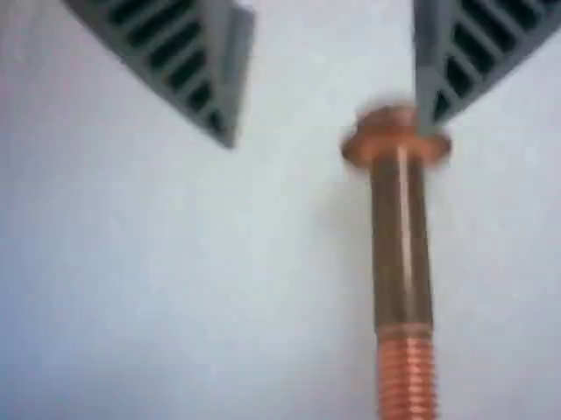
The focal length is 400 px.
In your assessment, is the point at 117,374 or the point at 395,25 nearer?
the point at 395,25

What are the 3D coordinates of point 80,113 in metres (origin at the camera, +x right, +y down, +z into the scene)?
(-0.076, -0.037, 0.160)

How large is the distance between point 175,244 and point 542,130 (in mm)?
163

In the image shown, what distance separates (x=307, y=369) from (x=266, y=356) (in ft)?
0.080

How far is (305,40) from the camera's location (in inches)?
5.80

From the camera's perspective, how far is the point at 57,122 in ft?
0.531

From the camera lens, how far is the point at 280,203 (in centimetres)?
17.7

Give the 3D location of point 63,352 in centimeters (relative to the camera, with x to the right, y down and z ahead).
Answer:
(-11.4, 8.1, 21.9)

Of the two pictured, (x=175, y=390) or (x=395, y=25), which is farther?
(x=175, y=390)

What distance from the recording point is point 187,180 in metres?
0.173

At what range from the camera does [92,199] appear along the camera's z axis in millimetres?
177

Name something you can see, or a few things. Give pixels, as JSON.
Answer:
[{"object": "bolt", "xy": [401, 263]}]

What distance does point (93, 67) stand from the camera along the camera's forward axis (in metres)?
0.152

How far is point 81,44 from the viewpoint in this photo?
14.8 centimetres

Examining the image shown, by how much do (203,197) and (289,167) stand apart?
4.0cm

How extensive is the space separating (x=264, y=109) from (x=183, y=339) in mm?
131

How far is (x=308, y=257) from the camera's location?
0.191 meters

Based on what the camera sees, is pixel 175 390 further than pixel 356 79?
Yes
